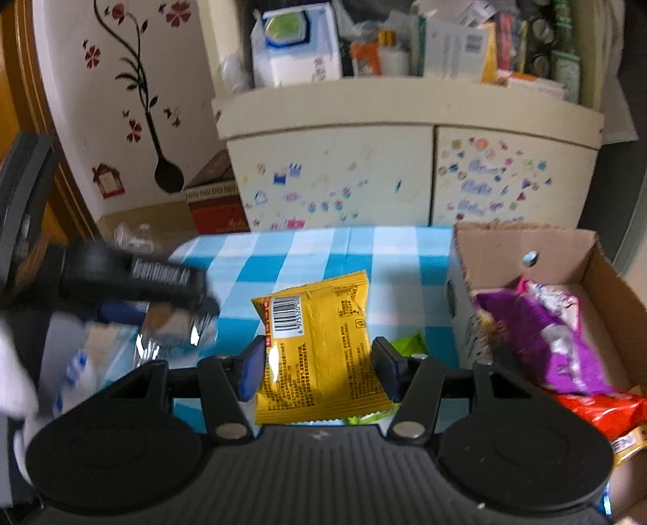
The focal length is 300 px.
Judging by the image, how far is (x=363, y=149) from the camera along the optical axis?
0.34 metres

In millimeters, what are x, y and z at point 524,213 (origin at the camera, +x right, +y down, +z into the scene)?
(292, -84, 352)

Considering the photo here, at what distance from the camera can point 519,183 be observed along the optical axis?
0.33 metres

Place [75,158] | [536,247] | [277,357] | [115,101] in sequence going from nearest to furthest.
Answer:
[277,357] < [536,247] < [115,101] < [75,158]

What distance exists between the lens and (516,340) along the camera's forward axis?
0.540 ft

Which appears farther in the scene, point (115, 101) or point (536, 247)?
point (115, 101)

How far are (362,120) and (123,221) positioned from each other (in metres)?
1.15

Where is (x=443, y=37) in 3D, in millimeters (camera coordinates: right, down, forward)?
(132, -250, 227)

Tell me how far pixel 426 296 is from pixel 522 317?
0.454ft

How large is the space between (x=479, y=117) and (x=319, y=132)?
19.5 centimetres

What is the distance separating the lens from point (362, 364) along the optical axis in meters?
0.12

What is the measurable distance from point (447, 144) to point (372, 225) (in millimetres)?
151

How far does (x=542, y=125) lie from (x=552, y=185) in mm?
90

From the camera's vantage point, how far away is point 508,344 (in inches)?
6.91

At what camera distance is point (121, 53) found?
0.62 meters

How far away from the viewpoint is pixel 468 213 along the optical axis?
0.37 meters

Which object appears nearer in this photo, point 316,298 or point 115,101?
point 316,298

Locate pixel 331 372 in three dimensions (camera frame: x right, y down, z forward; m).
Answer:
(0.005, 0.043, 0.123)

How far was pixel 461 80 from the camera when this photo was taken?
267 millimetres

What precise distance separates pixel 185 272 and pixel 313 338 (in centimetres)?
7.0

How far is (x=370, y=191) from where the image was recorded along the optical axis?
0.38 metres

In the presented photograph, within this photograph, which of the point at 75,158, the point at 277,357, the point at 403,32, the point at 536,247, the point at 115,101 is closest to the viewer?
the point at 277,357

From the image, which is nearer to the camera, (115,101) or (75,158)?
(115,101)
